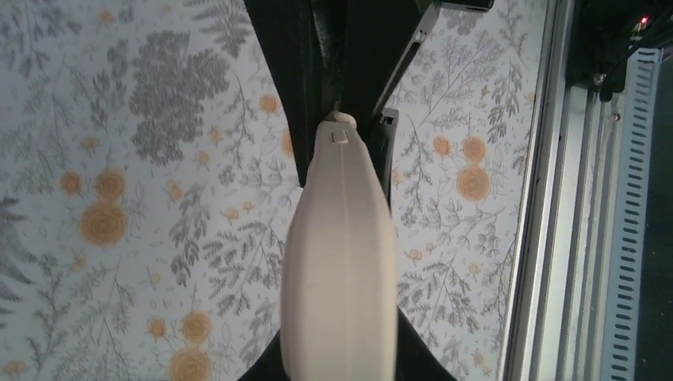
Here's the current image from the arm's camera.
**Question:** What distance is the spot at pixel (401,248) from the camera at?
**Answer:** It's about 37.7 cm away.

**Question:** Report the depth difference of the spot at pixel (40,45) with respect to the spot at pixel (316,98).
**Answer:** It's 25.8 cm farther away.

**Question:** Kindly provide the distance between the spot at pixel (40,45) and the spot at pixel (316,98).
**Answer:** It comes to 42.6 cm.

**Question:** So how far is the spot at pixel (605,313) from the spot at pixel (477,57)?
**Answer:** Somewhere around 33.0 cm.

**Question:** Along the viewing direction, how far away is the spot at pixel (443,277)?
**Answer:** Looks like 37.6 cm.

